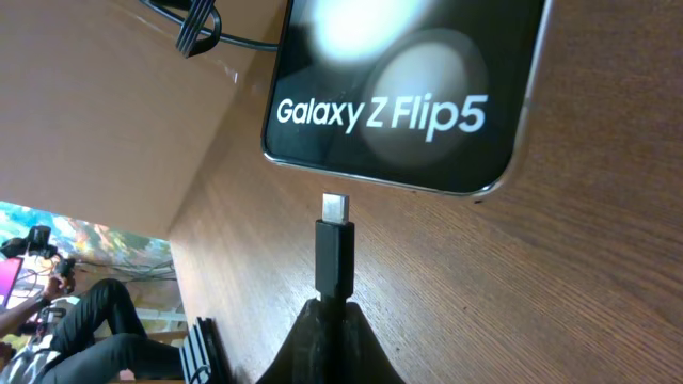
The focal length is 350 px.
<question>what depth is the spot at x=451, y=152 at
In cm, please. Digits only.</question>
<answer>6.7</answer>
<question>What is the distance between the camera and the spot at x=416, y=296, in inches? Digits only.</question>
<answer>10.5</answer>
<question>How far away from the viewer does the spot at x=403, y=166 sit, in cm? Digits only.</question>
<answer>7.3</answer>
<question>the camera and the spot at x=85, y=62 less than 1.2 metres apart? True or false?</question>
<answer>True.</answer>
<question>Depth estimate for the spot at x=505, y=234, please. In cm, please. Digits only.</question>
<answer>23.2</answer>
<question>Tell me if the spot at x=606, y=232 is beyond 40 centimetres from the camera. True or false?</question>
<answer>False.</answer>
